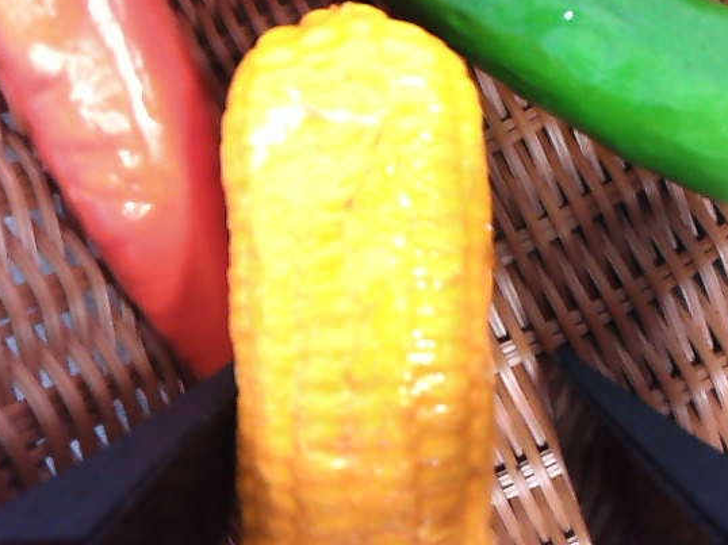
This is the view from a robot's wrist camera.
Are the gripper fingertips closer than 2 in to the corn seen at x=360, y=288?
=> Yes
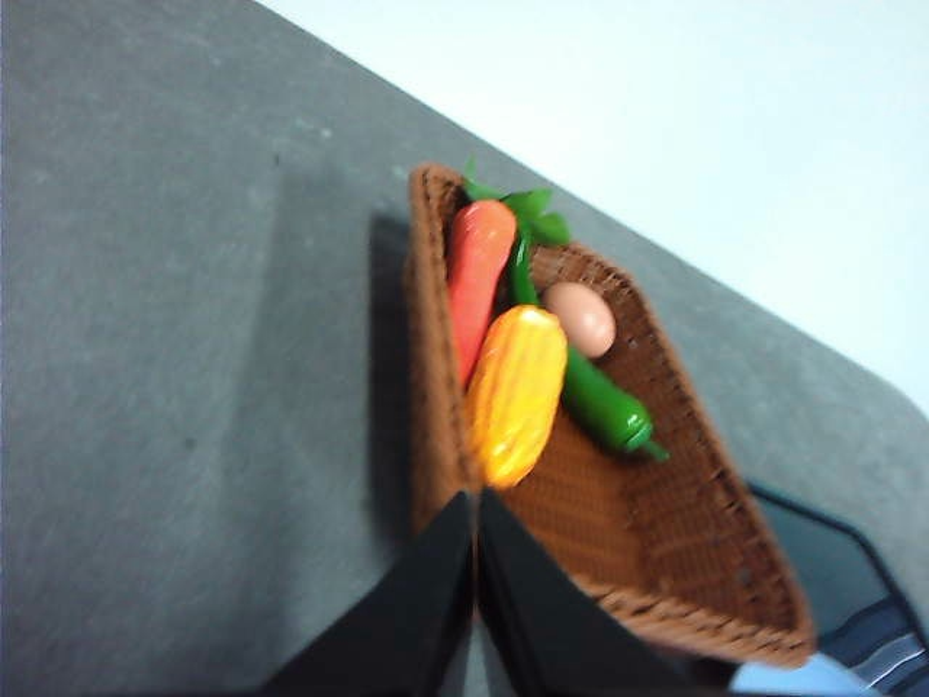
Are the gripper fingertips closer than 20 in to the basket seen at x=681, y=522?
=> Yes
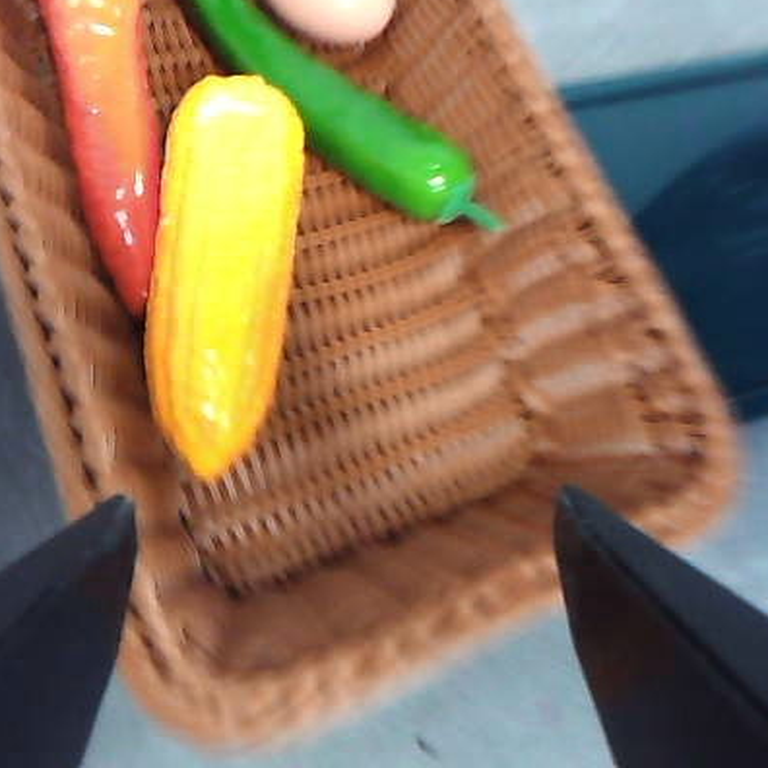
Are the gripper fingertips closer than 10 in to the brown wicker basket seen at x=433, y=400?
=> Yes
